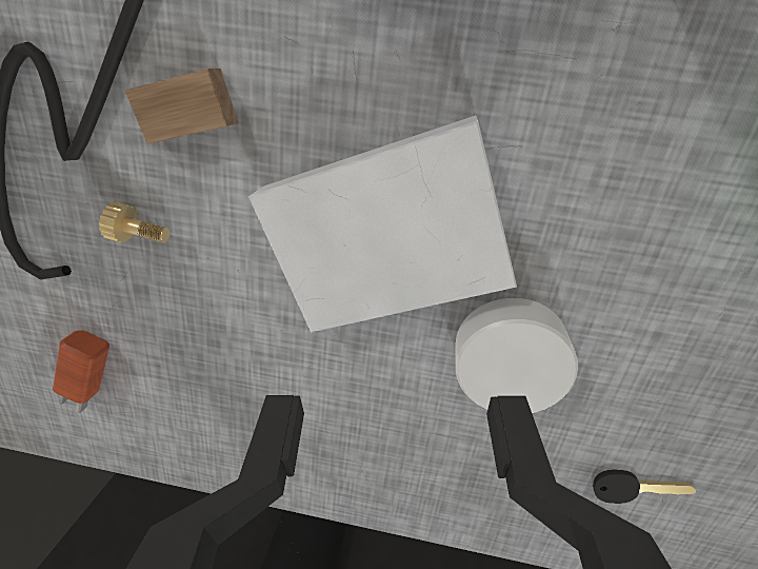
Question: To get my fingers lined up with the bolt @ (126, 224), which way and how far do I move sideways?
A) 5.2 inches to the left
B) 5.2 inches to the right
Answer: A

Question: how far in front of the tool tip is the charger @ (80, 367), along the approach
A) 2.1 inches
B) 3.0 inches
C) 1.5 inches
Answer: B

Question: Which side of the fingers is the charger @ (80, 367) on, and how far over?
A) 7.2 inches to the left
B) 7.2 inches to the right
Answer: A

Question: Which way to the key @ (632, 487) from the tool tip, left or right?
A) left
B) right
Answer: B

Question: For the fingertips, which is closer: the spot at pixel (643, 440) or the cylinder @ (515, 354)?
A) the spot at pixel (643, 440)
B) the cylinder @ (515, 354)
Answer: B

Question: The block @ (182, 105): still ahead of the fingertips after they advance 7.5 inches in the direction they face?
A) Yes
B) No
Answer: B

Question: What's the lateral misalignment of the block @ (182, 105) relative to the jaws?
A) 3.6 inches to the left
B) 3.6 inches to the right
Answer: A

